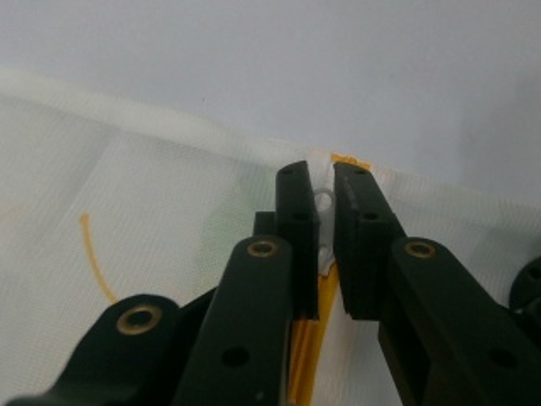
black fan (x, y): Not in frame
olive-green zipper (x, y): Can't see any olive-green zipper
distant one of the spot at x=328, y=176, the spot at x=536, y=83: spot at x=536, y=83
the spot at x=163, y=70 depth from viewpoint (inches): 5.3
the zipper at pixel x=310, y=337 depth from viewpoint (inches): 3.9
